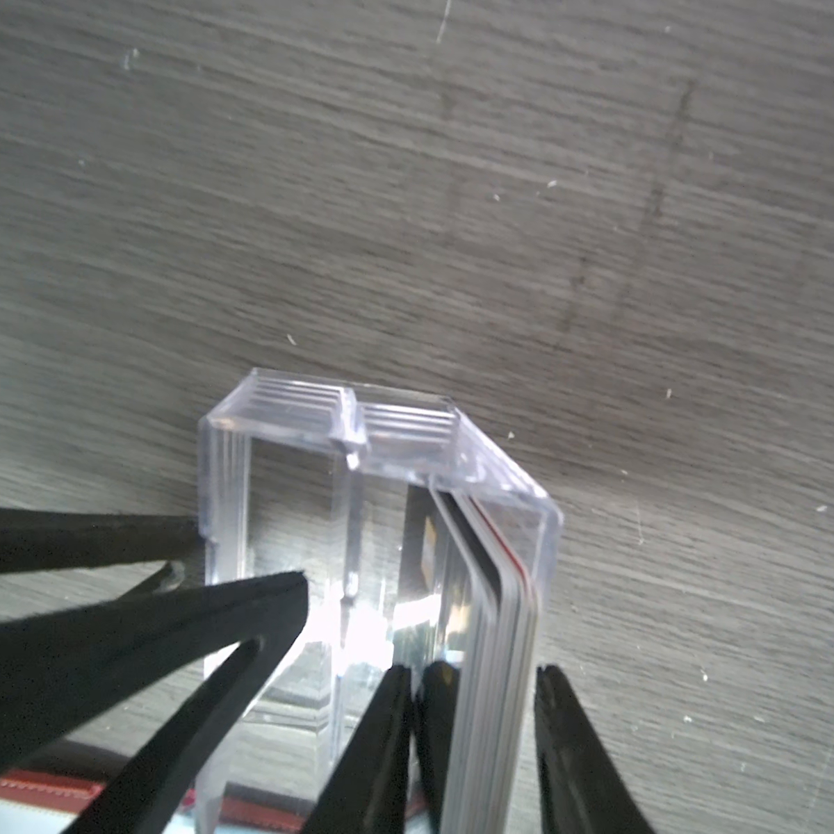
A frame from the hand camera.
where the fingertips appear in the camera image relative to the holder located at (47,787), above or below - Above.
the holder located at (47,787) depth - 0.154 meters.
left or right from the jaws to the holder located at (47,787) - Left.
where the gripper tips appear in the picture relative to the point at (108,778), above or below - Above.
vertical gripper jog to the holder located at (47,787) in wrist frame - Down 0.084 meters.
